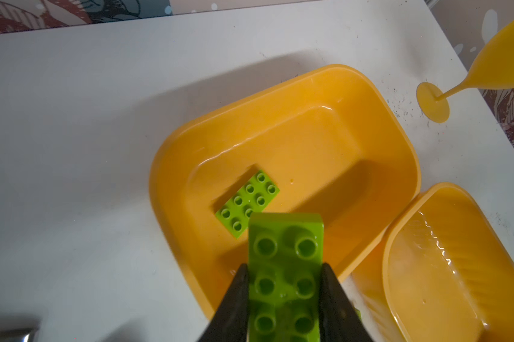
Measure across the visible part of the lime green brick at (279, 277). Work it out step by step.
True size ~ 2.9 cm
Opposite edges: (250, 277), (319, 278)
Size in pixels = sqrt((319 - 250)**2 + (278 - 277)**2) = 69 px
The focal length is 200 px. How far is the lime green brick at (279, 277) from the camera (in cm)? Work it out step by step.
Distance = focal length * true size / size in pixels = 200 * 2.9 / 69 = 8.4 cm
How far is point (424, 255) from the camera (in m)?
0.269
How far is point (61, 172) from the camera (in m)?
0.180
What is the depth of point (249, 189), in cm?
21.1
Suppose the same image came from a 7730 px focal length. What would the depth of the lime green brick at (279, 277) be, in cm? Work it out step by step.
Distance = focal length * true size / size in pixels = 7730 * 2.9 / 69 = 324.9 cm
